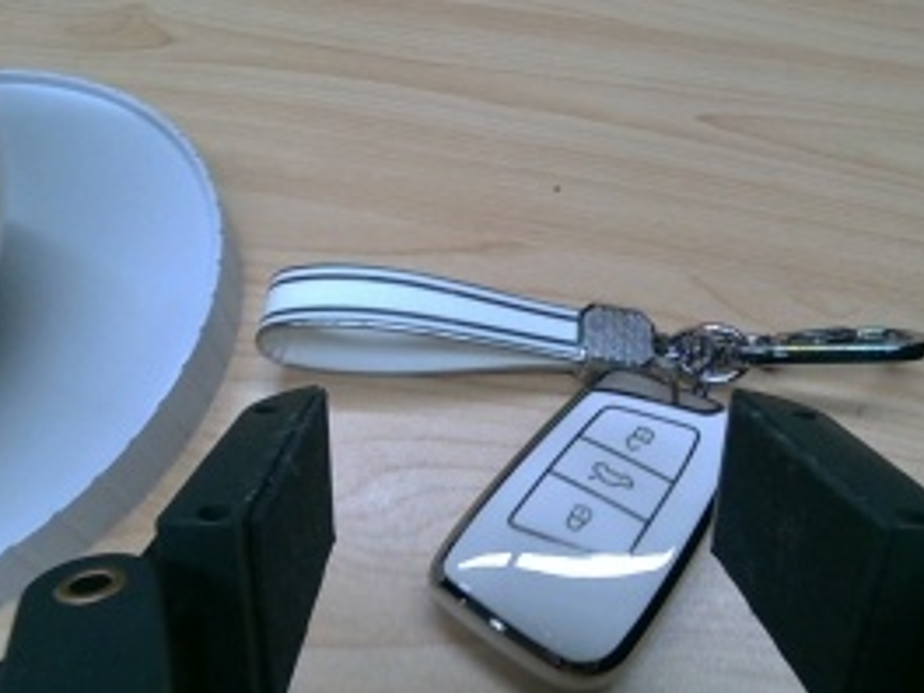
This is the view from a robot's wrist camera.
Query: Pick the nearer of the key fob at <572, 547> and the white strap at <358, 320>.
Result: the key fob
